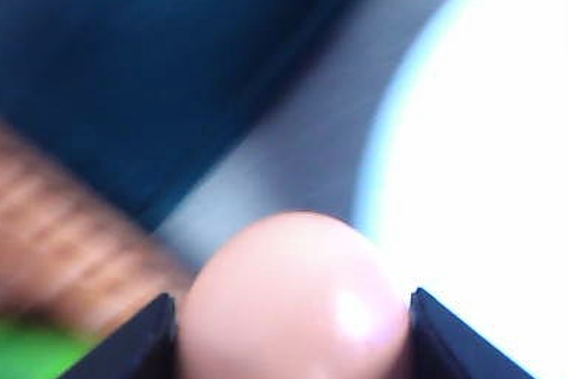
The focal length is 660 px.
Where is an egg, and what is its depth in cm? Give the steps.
Location: (294, 376)
Endpoints: (176, 356), (410, 356)
Span in the image = 410 - 176 = 234 px
Actual span ~ 3.7 cm
Distance = focal length * actual span / span in the image = 660 * 3.7 / 234 = 10.4 cm
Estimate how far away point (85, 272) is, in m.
0.24
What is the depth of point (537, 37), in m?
0.30
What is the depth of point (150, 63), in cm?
30.4
